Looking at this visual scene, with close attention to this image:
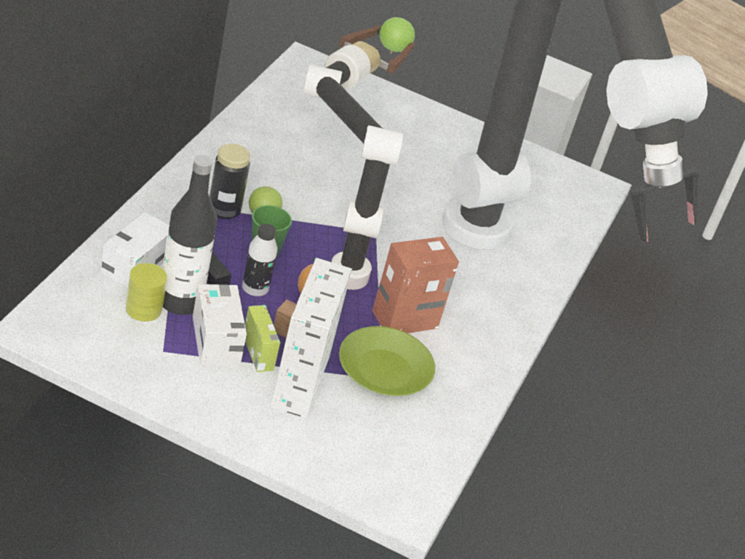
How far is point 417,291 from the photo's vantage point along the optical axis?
256.3cm

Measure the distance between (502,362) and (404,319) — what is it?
0.189 meters

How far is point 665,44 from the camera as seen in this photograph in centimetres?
225.4

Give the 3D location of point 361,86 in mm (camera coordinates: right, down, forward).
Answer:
(-22, -409, 3187)

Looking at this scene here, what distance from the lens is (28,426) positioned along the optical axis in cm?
318.3

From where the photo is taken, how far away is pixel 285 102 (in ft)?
10.115

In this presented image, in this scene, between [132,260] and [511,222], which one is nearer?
[132,260]

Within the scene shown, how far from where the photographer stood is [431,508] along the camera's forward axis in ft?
7.675

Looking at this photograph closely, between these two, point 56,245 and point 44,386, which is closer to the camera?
point 56,245

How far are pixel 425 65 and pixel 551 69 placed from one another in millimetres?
652

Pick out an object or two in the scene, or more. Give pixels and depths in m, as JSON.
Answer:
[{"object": "box", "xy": [261, 338], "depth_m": 2.448}, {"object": "plate", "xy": [387, 361], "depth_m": 2.561}]

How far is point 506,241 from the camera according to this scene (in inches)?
113.16

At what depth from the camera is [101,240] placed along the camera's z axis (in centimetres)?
265.1

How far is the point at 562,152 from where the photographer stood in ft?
13.664

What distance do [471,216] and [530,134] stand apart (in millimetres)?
1244

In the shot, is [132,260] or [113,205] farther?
[113,205]

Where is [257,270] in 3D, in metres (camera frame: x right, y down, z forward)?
(-0.198, -0.016, 2.586)

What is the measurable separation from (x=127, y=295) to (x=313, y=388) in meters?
0.370
